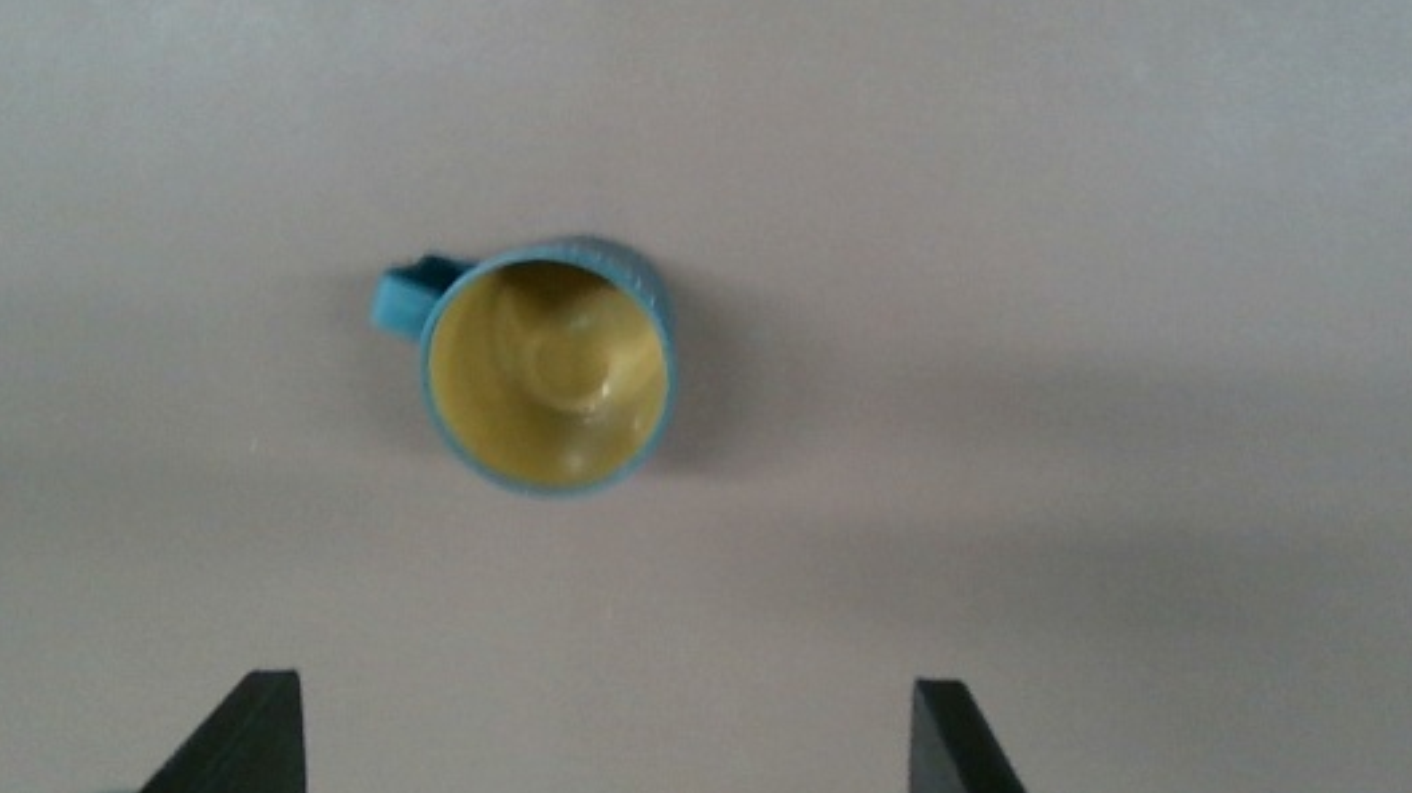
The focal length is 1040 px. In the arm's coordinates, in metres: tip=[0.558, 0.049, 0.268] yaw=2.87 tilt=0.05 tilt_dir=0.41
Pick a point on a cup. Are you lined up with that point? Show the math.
Cup: at (550, 365)
Going straight down, the gripper lands at: (676, 370)
Offset right in the image ≈ -0.051 m
Offset up in the image ≈ 0.002 m
Image right, in the arm's axes = (cos(yaw), sin(yaw)) = (cos(2.87), sin(2.87)) = (-0.963, 0.268)
Image up, in the arm's axes = (-sin(yaw), cos(yaw)) = (-0.268, -0.963)
Move = offset right × image right + offset up × image up = -0.051 × (-0.963, 0.268) + 0.002 × (-0.268, -0.963) = (0.049, -0.016) m
Target = tip + move = (0.558, 0.049) + (0.049, -0.016) = (0.607, 0.033) m
Length of the move = √(0.049² + (-0.016)²) = 0.052 m
Lined up (within 0.02 m)? 0.052 ≥ 0.02, so no
